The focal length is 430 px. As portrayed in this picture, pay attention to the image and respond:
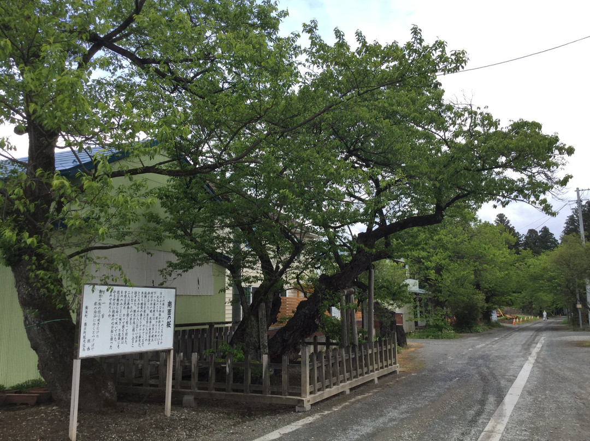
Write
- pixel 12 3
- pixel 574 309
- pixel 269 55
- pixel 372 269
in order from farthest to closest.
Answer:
pixel 574 309 → pixel 372 269 → pixel 269 55 → pixel 12 3

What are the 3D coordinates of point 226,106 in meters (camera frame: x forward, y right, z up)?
(7.50, -1.19, 1.98)

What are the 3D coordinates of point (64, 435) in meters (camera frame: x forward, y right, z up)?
(5.93, -3.17, -2.97)

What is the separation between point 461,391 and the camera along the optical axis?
9.98 metres

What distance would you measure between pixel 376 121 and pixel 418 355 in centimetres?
1217

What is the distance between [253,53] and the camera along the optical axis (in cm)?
740

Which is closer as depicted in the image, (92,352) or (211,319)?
(92,352)

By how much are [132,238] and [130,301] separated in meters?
4.76

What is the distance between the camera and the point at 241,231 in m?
10.5

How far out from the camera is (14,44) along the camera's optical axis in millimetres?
5695

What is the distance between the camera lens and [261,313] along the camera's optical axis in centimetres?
1052

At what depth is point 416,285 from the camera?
37344mm

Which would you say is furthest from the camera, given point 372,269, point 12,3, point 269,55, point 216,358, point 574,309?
point 574,309

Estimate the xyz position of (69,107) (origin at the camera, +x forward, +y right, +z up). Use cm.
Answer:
(498, -260, 131)

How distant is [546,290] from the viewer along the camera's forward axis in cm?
4072

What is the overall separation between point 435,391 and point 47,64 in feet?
33.0

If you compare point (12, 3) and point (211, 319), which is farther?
point (211, 319)

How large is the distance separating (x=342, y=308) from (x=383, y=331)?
9.36 meters

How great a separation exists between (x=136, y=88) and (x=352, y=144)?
5.92 meters

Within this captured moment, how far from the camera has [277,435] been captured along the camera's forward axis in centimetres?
648

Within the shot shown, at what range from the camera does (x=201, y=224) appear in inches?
459

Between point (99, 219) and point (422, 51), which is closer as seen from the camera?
point (99, 219)

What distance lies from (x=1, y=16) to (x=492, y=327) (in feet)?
149
